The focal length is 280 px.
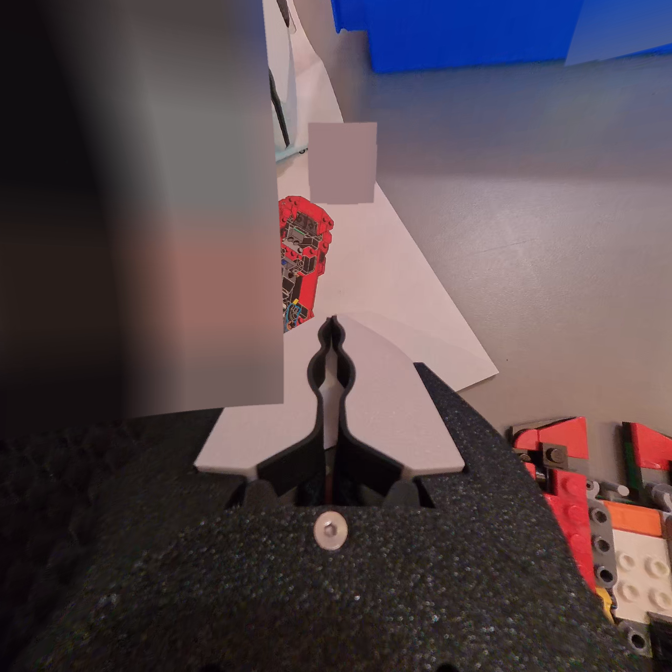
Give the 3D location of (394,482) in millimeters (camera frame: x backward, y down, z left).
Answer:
(-66, 34, -14)

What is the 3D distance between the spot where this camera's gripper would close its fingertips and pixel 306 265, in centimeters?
3.9

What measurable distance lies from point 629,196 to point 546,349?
88 mm

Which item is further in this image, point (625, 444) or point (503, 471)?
point (625, 444)

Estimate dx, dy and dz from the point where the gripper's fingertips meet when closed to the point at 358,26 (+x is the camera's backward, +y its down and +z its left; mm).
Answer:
(-23, -173, -15)

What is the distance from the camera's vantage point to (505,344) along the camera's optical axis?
0.422 feet

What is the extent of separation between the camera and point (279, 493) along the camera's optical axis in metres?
0.072

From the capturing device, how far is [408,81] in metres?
0.185

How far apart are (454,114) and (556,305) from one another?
130 mm

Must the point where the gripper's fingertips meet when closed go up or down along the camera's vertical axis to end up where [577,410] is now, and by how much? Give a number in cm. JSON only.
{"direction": "down", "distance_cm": 4.0}

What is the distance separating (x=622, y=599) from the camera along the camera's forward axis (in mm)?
87

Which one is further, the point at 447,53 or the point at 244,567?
the point at 447,53

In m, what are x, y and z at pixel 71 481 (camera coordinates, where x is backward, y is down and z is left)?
(-0.134, 0.069, 0.126)

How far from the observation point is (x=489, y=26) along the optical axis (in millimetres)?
152

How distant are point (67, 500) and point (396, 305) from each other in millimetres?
182

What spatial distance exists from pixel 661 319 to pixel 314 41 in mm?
284

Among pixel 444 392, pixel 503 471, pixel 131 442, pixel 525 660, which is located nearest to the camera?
pixel 525 660

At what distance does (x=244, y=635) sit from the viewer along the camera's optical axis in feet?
0.128

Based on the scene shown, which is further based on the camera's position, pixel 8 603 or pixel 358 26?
pixel 358 26

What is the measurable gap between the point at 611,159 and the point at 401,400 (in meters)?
0.172

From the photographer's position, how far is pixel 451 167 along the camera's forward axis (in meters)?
0.160

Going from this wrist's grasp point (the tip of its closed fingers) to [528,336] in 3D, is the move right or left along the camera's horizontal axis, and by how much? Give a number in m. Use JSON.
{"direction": "right", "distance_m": 0.089}

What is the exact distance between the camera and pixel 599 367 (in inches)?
4.65

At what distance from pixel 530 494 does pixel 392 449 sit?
0.095 ft

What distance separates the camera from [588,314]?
0.409 feet

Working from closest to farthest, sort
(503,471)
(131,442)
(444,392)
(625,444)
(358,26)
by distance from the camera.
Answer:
(503,471) < (444,392) < (625,444) < (131,442) < (358,26)

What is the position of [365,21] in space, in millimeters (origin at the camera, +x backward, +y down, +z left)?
(-162, -181, -17)
